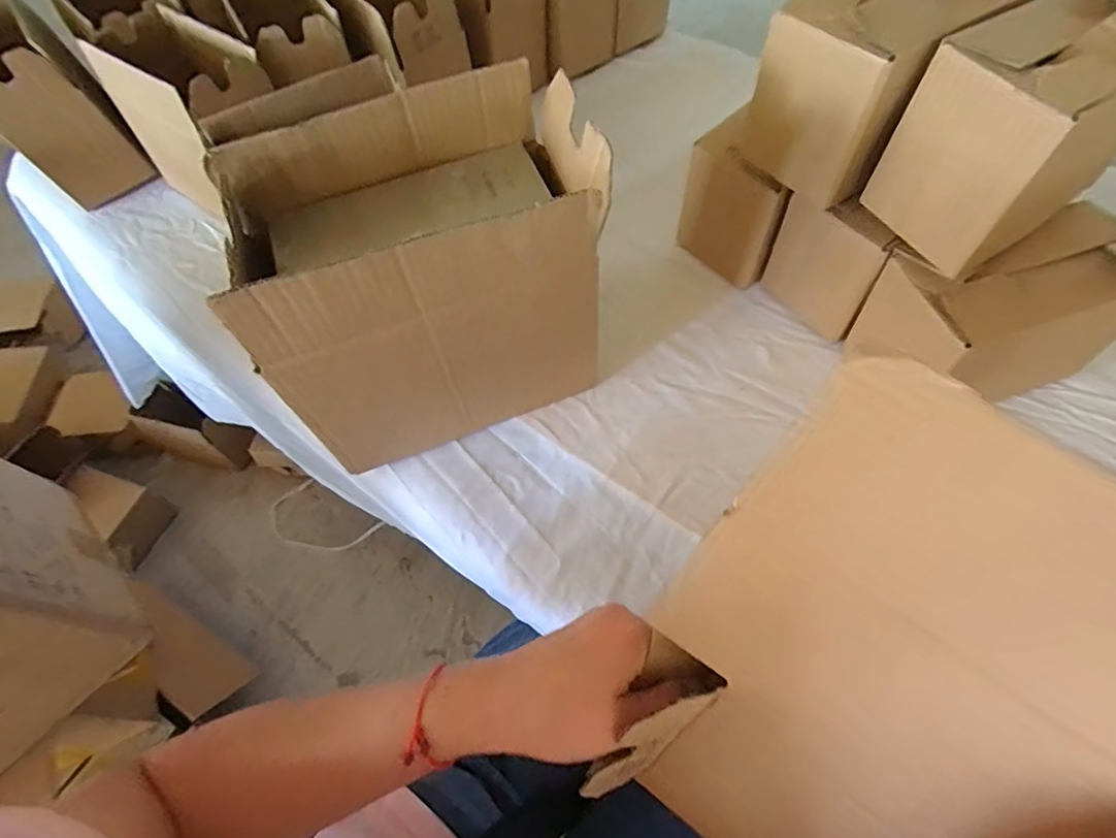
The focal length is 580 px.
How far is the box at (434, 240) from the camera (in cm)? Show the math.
Endpoints: (410, 87), (410, 457)
True span ~ 29.3 cm
Span in the image = 457 - 87 = 370 px
Distance = focal length * true span / span in the image = 580 * 29.3 / 370 = 45.9 cm
